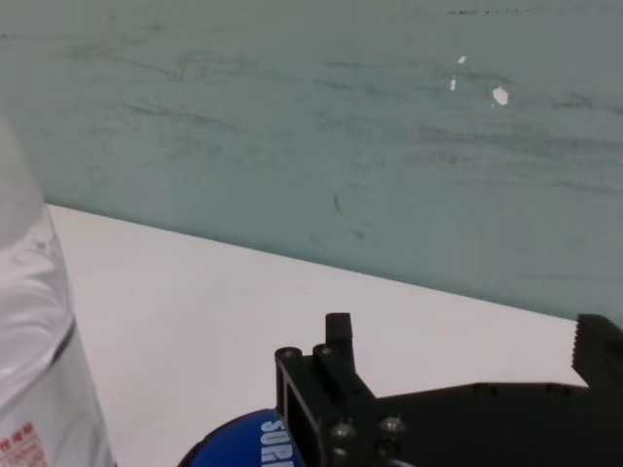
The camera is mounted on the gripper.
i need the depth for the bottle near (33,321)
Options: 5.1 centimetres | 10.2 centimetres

10.2 centimetres

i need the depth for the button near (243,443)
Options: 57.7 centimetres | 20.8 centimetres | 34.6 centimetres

20.8 centimetres

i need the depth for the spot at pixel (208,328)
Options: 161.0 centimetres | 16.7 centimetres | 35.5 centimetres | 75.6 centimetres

35.5 centimetres

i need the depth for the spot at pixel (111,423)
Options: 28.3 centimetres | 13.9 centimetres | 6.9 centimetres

28.3 centimetres

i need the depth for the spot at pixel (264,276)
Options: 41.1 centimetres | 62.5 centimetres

41.1 centimetres

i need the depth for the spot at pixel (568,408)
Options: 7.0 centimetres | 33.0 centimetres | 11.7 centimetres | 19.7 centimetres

11.7 centimetres

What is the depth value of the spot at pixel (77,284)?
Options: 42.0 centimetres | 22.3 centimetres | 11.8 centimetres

42.0 centimetres

